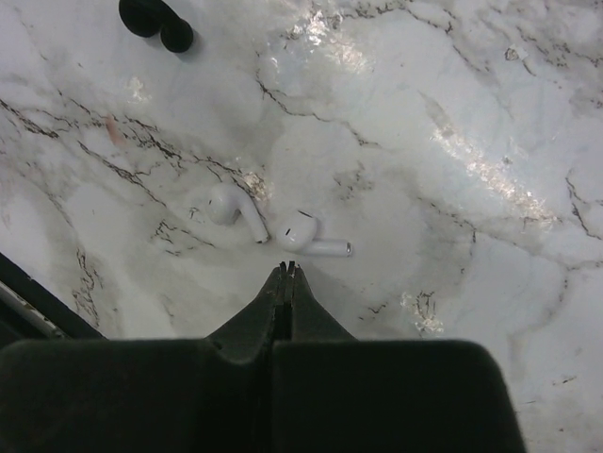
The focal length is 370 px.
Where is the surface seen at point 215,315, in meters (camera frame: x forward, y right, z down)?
(0.176, -0.042, 0.041)

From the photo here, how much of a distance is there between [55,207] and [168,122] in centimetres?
7.2

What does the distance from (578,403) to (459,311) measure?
0.07 m

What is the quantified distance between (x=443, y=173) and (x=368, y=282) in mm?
55

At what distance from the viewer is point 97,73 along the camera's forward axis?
155 mm

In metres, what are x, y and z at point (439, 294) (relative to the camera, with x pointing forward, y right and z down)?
(0.158, 0.058, 0.028)

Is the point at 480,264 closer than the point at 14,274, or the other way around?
the point at 480,264

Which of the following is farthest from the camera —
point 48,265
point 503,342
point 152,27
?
point 48,265

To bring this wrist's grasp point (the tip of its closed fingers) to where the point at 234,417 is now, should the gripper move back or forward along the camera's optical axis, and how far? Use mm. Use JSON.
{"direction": "back", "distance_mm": 98}

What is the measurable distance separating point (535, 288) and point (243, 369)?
0.15m

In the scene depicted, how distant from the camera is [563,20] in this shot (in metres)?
0.13

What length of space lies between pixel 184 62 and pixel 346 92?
0.07m

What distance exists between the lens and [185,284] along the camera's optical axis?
0.571 feet

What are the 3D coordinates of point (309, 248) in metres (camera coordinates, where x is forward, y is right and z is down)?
(0.159, 0.002, 0.009)

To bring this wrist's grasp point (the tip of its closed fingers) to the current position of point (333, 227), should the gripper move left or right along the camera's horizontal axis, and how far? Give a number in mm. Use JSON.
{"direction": "right", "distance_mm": 18}

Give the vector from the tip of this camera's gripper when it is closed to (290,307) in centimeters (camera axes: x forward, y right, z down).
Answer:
(-4.6, 0.2, 0.2)

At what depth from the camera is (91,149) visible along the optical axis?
164 millimetres

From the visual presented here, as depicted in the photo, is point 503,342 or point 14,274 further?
point 14,274

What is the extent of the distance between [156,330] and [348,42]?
0.514 ft

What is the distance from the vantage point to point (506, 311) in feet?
0.51

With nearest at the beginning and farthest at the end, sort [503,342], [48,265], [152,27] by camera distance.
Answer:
[152,27], [503,342], [48,265]

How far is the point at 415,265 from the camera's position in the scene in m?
0.16

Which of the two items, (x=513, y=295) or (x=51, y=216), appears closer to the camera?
(x=513, y=295)

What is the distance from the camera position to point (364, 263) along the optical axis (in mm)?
159

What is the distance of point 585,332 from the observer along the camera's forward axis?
0.503 feet

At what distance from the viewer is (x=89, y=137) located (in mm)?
162

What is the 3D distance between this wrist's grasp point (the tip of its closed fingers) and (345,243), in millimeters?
28
